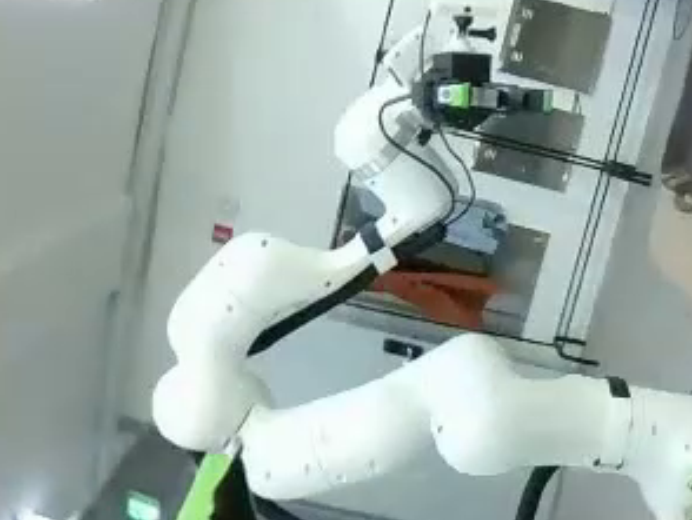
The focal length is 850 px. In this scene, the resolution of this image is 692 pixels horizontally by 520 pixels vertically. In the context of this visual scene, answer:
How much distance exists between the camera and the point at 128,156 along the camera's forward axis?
417.8cm

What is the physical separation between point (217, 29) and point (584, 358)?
8.675 feet

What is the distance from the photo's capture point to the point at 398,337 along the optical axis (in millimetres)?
4425

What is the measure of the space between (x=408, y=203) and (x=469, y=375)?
226mm

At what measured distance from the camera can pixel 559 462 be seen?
3.104ft

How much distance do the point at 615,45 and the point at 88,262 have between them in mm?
2858

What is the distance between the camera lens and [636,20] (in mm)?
4130

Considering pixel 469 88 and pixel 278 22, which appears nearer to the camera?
pixel 469 88

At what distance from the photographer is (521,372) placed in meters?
0.947

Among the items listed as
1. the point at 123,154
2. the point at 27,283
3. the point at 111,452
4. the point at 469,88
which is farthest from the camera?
the point at 111,452

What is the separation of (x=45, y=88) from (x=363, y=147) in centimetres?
253.2

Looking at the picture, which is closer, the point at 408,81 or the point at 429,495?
the point at 408,81

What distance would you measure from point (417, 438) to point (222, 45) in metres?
3.823

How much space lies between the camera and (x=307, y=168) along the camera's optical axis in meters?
4.506

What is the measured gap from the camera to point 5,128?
294.1 centimetres

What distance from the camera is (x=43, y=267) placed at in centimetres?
351.1

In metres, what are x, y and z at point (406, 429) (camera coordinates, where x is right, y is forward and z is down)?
(0.065, 0.953, 0.192)

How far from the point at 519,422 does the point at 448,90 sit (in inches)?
14.46

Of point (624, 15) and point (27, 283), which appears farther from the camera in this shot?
point (624, 15)

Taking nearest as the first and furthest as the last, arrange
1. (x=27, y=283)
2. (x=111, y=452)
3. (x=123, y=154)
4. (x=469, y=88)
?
(x=469, y=88) → (x=27, y=283) → (x=123, y=154) → (x=111, y=452)

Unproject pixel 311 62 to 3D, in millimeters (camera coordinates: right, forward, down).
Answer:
(-192, 4414, -1034)

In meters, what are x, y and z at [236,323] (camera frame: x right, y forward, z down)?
(-0.134, 1.037, 0.077)

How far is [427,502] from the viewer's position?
14.705ft
